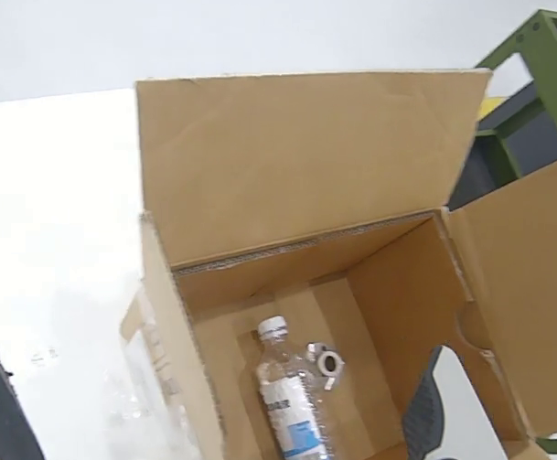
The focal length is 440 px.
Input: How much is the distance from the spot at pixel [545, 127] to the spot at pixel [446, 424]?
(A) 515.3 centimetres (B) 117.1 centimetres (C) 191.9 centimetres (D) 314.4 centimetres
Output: (B) 117.1 centimetres
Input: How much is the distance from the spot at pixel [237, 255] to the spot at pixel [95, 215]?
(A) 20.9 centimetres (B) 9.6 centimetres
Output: (A) 20.9 centimetres
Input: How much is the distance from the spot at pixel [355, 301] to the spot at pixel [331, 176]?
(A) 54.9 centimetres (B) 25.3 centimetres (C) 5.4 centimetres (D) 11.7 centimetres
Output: (B) 25.3 centimetres
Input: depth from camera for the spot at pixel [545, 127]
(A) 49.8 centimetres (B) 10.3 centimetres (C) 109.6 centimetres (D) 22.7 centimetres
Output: (C) 109.6 centimetres
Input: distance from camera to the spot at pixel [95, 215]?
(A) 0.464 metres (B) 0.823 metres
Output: (A) 0.464 metres
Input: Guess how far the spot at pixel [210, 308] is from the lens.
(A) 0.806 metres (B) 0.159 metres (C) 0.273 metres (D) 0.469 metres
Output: (D) 0.469 metres
